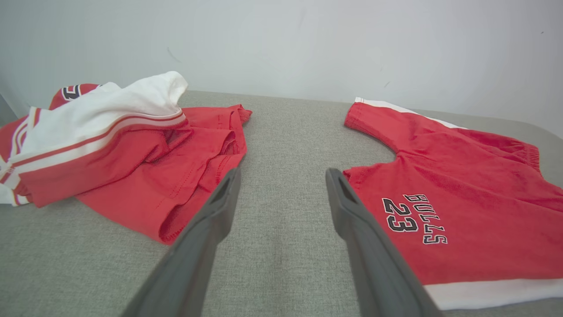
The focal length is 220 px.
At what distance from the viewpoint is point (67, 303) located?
0.476 ft

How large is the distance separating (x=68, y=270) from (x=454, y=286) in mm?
316

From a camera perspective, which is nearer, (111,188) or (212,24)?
(111,188)

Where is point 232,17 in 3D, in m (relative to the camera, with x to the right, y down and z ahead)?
(-0.104, -0.301, 0.475)

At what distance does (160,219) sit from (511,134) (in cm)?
60.4

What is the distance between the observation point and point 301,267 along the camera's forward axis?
0.577 feet

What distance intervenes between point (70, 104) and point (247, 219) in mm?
186

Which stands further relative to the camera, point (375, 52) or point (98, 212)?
point (375, 52)

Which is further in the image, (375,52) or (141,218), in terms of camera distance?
(375,52)

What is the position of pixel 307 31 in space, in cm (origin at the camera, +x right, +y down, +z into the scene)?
(6.7, -28.1, 49.6)

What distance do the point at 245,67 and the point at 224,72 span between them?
56 millimetres

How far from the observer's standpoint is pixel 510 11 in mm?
474

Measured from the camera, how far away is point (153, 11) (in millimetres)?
461

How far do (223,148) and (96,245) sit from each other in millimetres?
140

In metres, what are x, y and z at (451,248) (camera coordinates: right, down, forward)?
(0.159, 0.089, 0.192)

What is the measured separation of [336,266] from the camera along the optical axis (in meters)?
0.178

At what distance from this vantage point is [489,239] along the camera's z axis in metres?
0.202

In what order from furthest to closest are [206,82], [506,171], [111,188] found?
[206,82]
[506,171]
[111,188]

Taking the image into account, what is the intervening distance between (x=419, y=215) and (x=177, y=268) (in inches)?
9.14

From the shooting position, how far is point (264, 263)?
0.176 m

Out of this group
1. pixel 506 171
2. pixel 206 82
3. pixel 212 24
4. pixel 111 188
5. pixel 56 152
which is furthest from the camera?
pixel 206 82

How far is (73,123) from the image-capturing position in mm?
178

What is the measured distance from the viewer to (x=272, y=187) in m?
0.228
